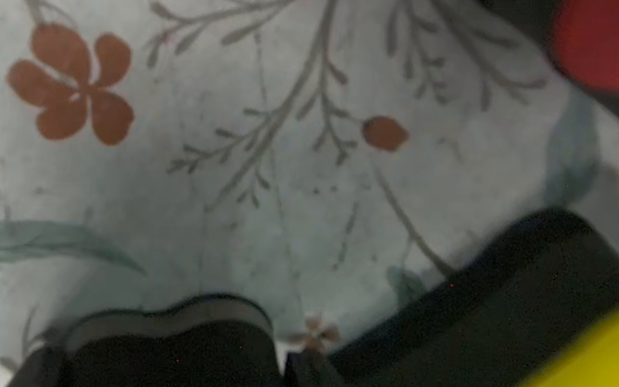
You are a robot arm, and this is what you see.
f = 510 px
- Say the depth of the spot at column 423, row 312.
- 11.4 cm
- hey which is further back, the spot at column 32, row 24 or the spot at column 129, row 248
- The spot at column 129, row 248
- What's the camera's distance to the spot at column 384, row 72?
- 8.0 cm
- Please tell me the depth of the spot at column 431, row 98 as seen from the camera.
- 8.6 cm
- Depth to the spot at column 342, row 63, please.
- 7.7 cm
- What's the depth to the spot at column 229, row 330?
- 9.4 cm
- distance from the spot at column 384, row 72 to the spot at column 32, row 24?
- 5.1 cm
